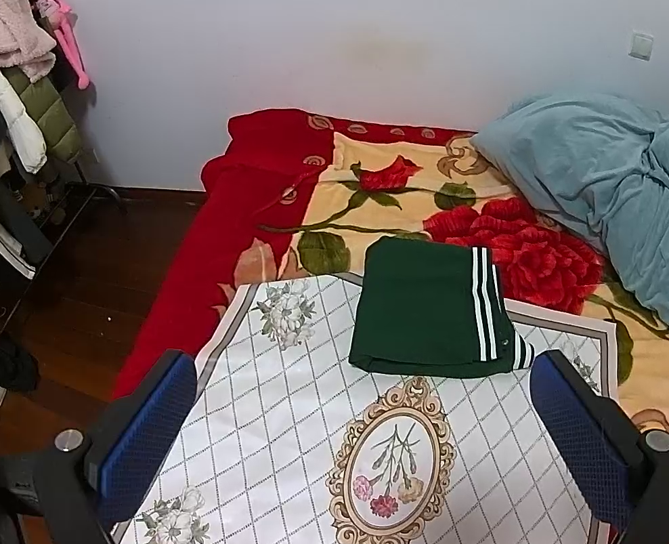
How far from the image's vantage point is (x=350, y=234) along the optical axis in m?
0.953

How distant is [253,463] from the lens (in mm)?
652

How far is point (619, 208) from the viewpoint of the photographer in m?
0.745

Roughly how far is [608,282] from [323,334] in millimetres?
667

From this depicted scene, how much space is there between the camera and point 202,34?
108.6cm

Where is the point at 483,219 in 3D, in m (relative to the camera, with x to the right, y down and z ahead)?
(0.363, -0.123, 0.958)

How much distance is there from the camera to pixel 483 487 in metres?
0.600

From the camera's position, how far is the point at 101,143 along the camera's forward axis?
1502 millimetres

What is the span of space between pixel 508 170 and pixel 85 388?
1.456 m

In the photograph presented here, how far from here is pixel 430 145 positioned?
3.782ft

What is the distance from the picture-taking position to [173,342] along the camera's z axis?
79.1 cm

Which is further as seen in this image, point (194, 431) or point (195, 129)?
point (195, 129)

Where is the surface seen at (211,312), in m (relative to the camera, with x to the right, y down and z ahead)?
(-0.255, 0.087, 0.835)

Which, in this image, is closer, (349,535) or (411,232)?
(349,535)

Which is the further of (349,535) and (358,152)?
(358,152)

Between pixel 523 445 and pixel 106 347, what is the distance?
4.242 feet

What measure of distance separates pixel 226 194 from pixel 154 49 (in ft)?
2.069

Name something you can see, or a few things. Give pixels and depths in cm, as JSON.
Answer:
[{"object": "white cloth", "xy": [290, 450], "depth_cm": 66.7}, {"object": "plush rose blanket", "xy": [521, 246], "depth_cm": 89.5}, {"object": "garment", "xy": [426, 314], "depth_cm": 74.8}]
